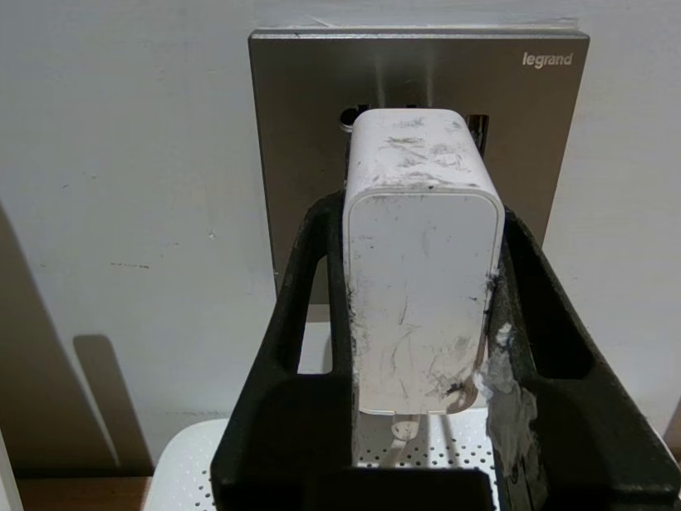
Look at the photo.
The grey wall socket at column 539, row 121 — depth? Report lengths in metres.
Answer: 0.152 metres.
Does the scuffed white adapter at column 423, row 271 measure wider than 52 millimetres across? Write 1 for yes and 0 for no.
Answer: 0
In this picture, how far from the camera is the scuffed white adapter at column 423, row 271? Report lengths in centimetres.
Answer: Close to 11.2 centimetres.
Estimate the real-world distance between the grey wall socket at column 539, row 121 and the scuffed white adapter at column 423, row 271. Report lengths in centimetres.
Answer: It's about 6.7 centimetres.
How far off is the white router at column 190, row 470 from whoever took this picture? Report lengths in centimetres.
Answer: Depth: 21.7 centimetres.
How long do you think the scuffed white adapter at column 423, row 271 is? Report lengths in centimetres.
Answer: I'd put the scuffed white adapter at column 423, row 271 at 7.3 centimetres.
